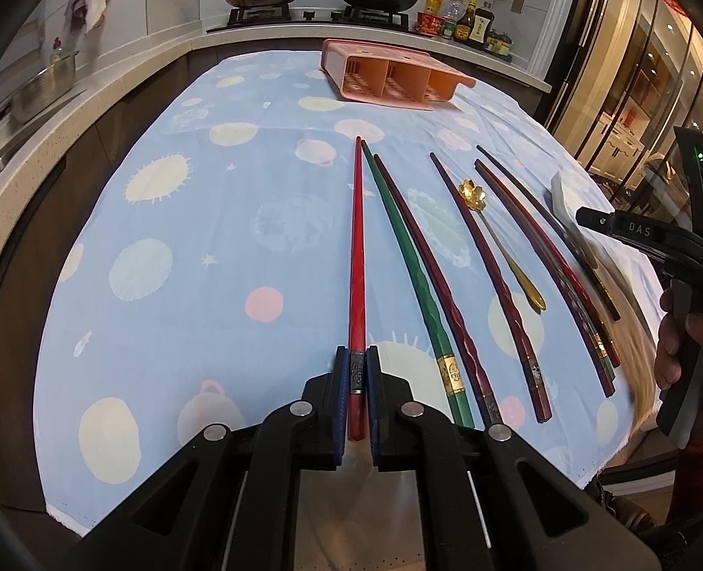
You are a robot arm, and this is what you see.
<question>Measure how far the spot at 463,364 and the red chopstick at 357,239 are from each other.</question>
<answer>The distance is about 9.3 centimeters.</answer>
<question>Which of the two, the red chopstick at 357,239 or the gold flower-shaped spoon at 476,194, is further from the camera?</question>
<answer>My answer is the gold flower-shaped spoon.</answer>
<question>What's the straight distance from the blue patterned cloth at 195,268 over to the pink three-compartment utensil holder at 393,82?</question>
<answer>They're about 42.8 centimeters apart.</answer>
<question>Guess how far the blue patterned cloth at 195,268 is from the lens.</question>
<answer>Depth: 14.4 centimeters.</answer>
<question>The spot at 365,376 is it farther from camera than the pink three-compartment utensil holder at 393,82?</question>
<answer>No.</answer>
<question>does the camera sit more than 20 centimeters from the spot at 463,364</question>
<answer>No.</answer>
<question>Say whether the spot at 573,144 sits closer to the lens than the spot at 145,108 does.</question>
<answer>No.</answer>
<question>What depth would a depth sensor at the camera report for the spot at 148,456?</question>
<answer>I'd estimate 8.7 centimeters.</answer>
